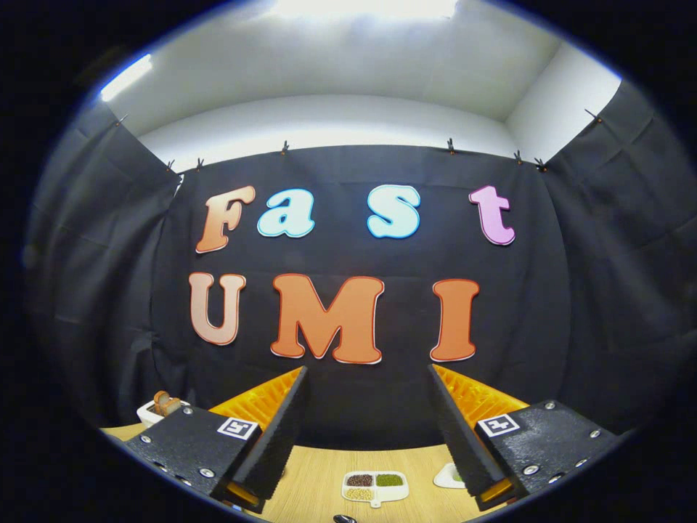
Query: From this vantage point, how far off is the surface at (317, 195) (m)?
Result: Approx. 0.793 m.
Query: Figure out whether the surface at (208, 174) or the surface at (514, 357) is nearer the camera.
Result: The surface at (514, 357).
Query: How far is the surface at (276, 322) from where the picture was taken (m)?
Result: Approx. 0.689 m.
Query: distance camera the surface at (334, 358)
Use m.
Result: Approx. 0.634 m.
